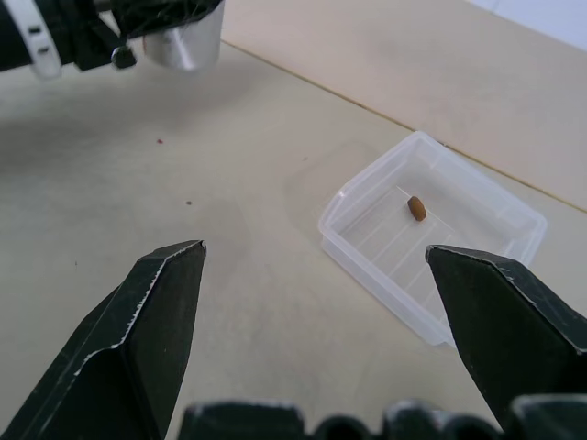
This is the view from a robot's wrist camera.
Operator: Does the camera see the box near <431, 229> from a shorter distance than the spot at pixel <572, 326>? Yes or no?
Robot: no
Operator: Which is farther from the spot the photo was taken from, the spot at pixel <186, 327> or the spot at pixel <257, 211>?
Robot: the spot at pixel <257, 211>
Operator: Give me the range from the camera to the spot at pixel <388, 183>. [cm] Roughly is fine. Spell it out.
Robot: twenty-six centimetres
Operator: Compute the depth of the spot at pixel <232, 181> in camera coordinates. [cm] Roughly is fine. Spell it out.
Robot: twenty-four centimetres
